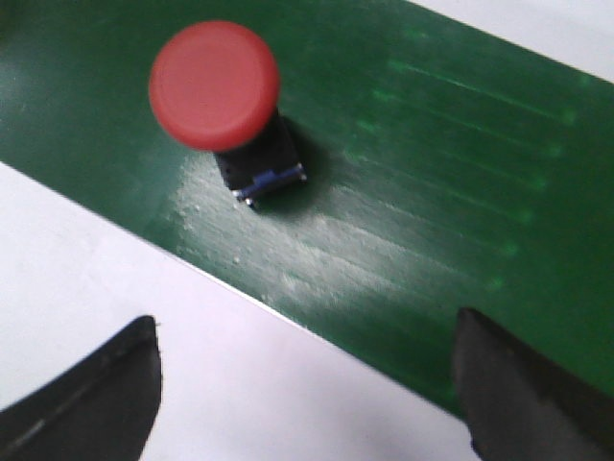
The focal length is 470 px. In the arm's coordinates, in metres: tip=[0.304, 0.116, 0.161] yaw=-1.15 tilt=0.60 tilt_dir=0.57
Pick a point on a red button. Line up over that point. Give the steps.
Red button: pixel (214, 82)
Where the gripper would land: (334, 341)
Error right in the image ≈ -0.027 m
Error up in the image ≈ 0.074 m
Image right, in the arm's axes = (cos(yaw), sin(yaw)) = (cos(-1.15), sin(-1.15)) = (0.408, -0.913)
Image up, in the arm's axes = (-sin(yaw), cos(yaw)) = (0.913, 0.408)
Move = error right × image right + error up × image up = -0.027 × (0.408, -0.913) + 0.074 × (0.913, 0.408) = (0.057, 0.055) m
Goal = tip + move = (0.304, 0.116) + (0.057, 0.055) = (0.361, 0.171) m
Distance to move = √(0.057² + 0.055²) = 0.079 m
Lined up to begin with (within 0.02 m)? 0.079 ≥ 0.02, so no
